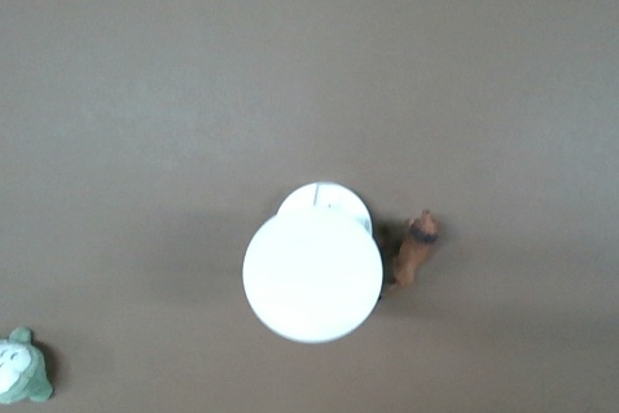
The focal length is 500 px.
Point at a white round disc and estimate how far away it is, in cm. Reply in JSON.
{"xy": [314, 271], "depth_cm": 41.8}
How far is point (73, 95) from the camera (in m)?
0.597
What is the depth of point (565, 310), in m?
0.656
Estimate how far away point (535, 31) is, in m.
0.592
